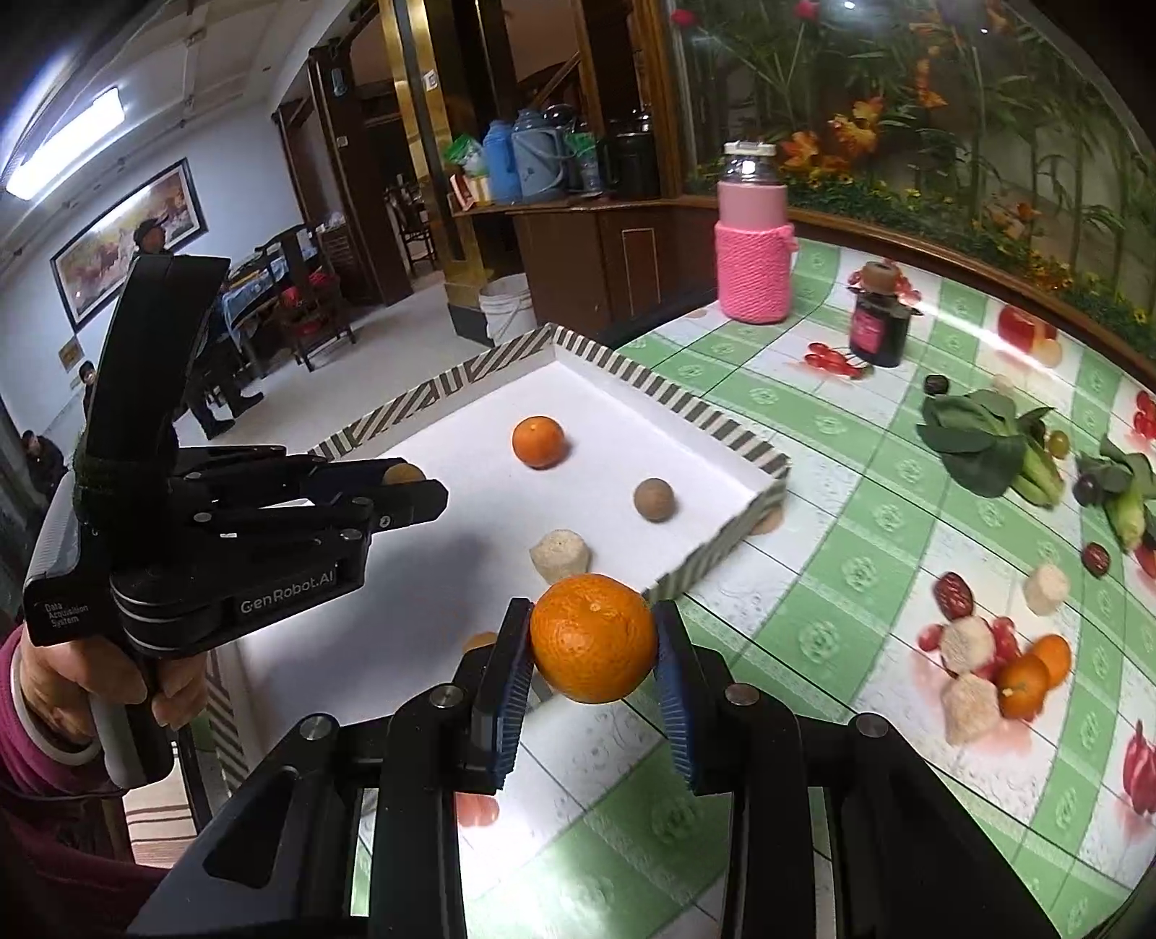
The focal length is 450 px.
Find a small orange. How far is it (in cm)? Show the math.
Pixel: (540, 441)
Edge pixels: (526, 418), (550, 466)
Size in the image = sqrt((550 - 526)**2 + (466 - 418)**2) = 54 px
Real size ~ 3.2 cm
Distance from the camera = focal length * real size / size in the image = 450 * 3.2 / 54 = 26.7 cm
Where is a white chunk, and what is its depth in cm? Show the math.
Pixel: (560, 555)
Edge pixels: (533, 564), (586, 545)
Size in the image = sqrt((586 - 533)**2 + (564 - 545)**2) = 56 px
Real size ~ 2.7 cm
Distance from the camera = focal length * real size / size in the image = 450 * 2.7 / 56 = 21.7 cm
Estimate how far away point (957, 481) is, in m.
0.226
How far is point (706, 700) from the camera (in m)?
0.076
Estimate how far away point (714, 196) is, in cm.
107.2
